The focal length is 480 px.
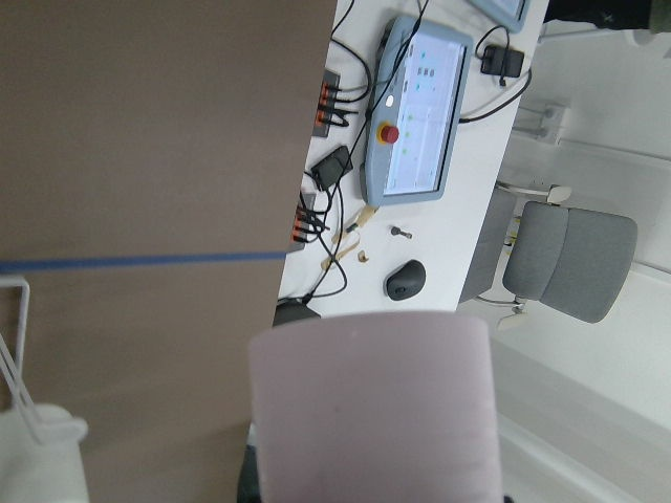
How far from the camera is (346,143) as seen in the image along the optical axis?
2.454 ft

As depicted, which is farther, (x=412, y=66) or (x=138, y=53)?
(x=412, y=66)

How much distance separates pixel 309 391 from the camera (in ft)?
0.37

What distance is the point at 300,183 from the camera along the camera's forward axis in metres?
0.58

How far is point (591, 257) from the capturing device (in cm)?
192.3

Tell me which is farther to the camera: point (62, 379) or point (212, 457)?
point (212, 457)

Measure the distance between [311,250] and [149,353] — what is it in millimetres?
329

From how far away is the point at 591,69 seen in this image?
207.7 cm

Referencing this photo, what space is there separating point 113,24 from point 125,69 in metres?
0.04

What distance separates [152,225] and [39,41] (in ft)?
0.58

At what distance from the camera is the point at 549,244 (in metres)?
1.98

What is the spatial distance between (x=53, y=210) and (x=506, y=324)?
1834 millimetres

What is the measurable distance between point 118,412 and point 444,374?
1.633 feet

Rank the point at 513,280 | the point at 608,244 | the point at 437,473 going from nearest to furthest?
1. the point at 437,473
2. the point at 608,244
3. the point at 513,280

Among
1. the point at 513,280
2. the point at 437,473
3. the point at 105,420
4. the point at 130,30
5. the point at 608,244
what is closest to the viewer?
the point at 437,473

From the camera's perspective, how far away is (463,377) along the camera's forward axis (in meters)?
0.12

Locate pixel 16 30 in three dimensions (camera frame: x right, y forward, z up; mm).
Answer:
(-229, 344, 157)

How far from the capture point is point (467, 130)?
0.98m

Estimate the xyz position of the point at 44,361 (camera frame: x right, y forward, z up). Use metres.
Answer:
(-0.266, 0.441, -0.101)

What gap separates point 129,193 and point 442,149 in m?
0.60

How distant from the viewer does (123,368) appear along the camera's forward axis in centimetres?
50.0

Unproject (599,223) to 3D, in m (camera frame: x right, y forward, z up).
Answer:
(1.028, 1.898, 0.103)

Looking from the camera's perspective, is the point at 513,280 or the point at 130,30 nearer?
the point at 130,30
